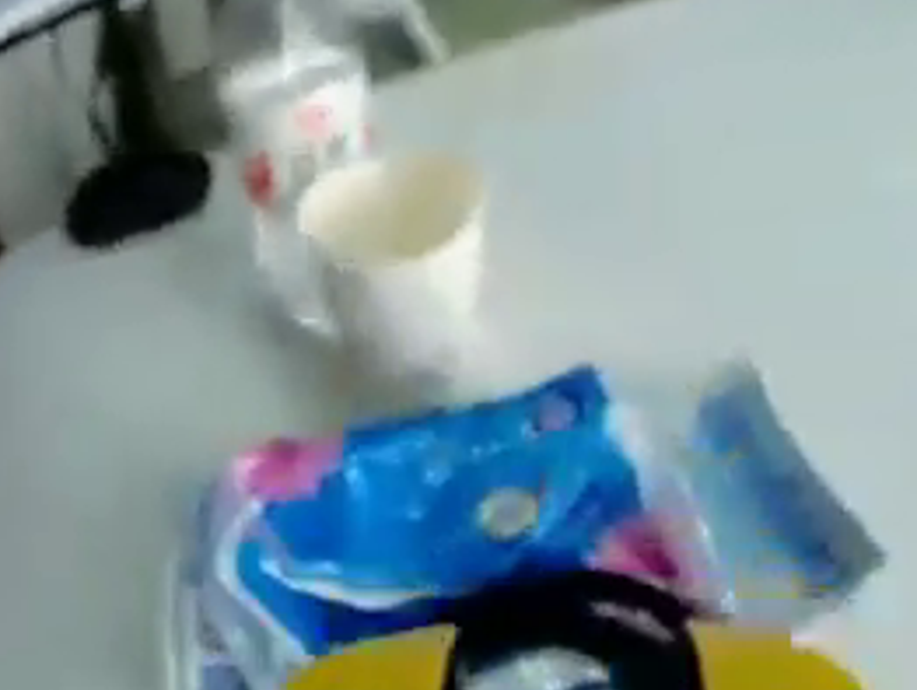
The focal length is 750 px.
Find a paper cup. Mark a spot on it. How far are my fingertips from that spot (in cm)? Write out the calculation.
Where the fingertips would meet: pixel (604, 605), depth: about 12.8 cm
Paper cup: pixel (390, 222), depth: about 26.9 cm
Forward = object depth - fingertip depth = 26.9 - 12.8 = 14.1 cm
Right of the fingertips: about -6.7 cm
Down from the fingertips: about -8.4 cm
Total distance = sqrt(forward^2 + right^2 + down^2) = sqrt(14.1^2 + (-6.7)^2 + (-8.4)^2) = 17.7 cm
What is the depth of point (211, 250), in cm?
37.5
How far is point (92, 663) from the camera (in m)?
0.190
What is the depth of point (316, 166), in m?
0.265
